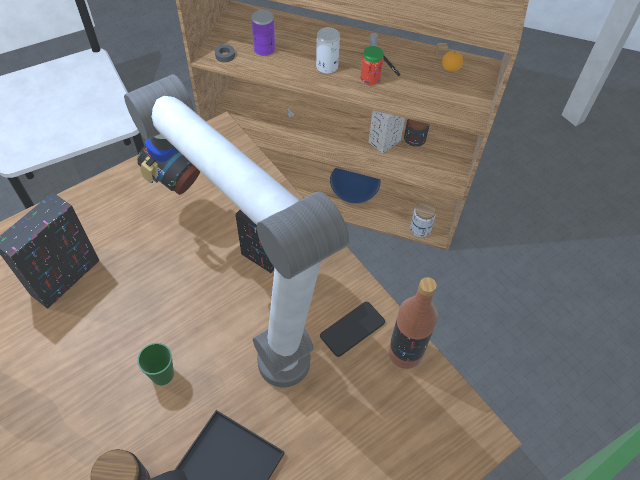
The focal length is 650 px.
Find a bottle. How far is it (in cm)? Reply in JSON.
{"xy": [414, 326], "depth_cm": 122.6}
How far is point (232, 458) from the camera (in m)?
1.272
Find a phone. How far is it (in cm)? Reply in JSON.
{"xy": [352, 329], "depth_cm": 142.5}
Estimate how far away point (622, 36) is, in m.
2.266
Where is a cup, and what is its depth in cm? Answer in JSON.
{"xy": [156, 362], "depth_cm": 136.2}
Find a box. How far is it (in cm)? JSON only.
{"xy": [48, 250], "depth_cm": 134.5}
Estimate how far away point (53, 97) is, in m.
2.034
